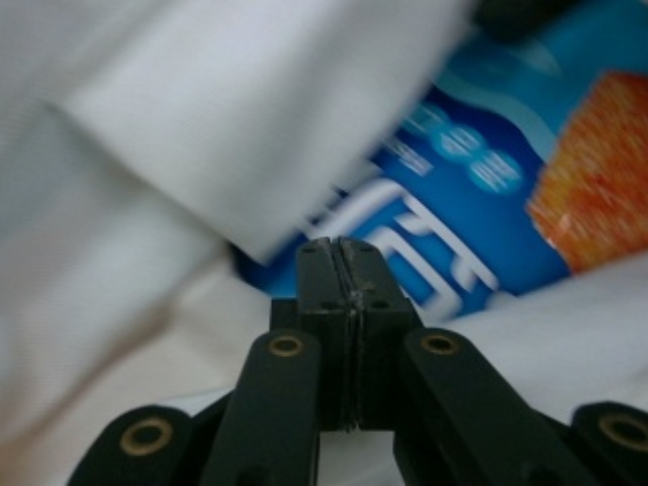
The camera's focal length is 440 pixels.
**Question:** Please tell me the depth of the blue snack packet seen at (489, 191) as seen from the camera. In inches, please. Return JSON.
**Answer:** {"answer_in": 5.7}

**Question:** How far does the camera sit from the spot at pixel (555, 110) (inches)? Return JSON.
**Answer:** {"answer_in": 6.0}

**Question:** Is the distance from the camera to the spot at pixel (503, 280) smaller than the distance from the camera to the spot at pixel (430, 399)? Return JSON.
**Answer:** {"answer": false}

